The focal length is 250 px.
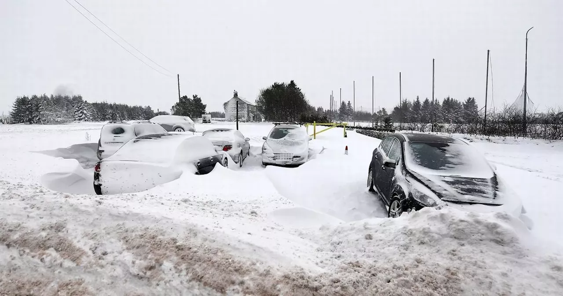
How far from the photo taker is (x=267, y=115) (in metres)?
57.0

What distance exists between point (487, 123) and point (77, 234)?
916 inches

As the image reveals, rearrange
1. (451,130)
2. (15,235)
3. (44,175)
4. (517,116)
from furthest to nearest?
1. (451,130)
2. (517,116)
3. (44,175)
4. (15,235)

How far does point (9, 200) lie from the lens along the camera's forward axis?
3826 mm

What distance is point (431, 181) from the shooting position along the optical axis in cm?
382

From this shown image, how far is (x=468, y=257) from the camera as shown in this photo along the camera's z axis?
218 centimetres

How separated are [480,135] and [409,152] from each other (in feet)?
53.5

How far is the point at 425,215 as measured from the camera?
2.85m

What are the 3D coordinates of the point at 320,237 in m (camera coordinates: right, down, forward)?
(0.47, 1.09, 3.09)

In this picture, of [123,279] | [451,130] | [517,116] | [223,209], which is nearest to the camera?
[123,279]

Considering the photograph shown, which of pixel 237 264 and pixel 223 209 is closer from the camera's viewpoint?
pixel 237 264

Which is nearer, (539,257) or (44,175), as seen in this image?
(539,257)

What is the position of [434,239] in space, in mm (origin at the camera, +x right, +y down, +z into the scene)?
(1483, 886, 2461)

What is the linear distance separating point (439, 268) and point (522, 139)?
59.1 feet

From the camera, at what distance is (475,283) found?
1911 millimetres

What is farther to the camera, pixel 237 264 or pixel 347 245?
pixel 347 245

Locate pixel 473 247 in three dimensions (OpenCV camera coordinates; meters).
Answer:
(1.73, 0.90, 2.29)

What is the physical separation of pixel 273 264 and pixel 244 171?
641cm

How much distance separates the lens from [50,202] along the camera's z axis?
142 inches

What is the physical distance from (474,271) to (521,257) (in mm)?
468

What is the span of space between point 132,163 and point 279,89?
163 ft

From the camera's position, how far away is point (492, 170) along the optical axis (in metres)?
4.34

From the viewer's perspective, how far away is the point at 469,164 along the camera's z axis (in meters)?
4.34
